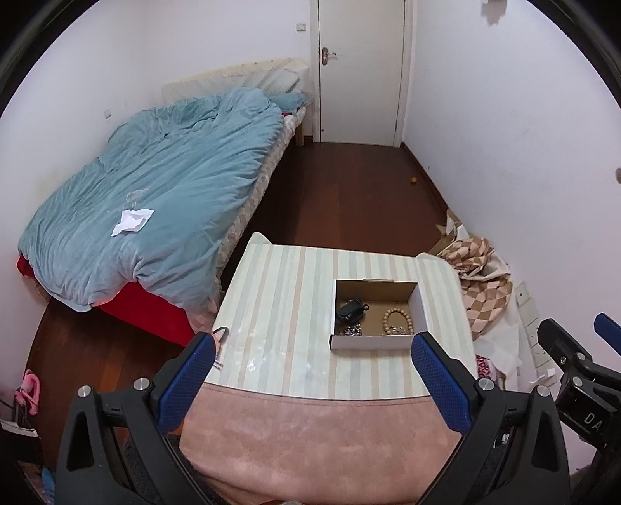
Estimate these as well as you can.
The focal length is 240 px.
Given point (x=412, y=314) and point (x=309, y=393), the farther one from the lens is point (x=412, y=314).
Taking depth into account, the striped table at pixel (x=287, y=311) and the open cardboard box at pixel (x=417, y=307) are 0.275 metres apart.
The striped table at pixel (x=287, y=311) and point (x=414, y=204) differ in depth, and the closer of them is the striped table at pixel (x=287, y=311).
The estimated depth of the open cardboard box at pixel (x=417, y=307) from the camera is 0.449 metres.
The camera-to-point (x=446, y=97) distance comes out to 1.152 metres.
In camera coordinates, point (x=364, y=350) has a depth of 0.440 metres.
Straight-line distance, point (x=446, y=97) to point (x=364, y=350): 1.711 metres.
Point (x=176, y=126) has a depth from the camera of 1.405 metres.
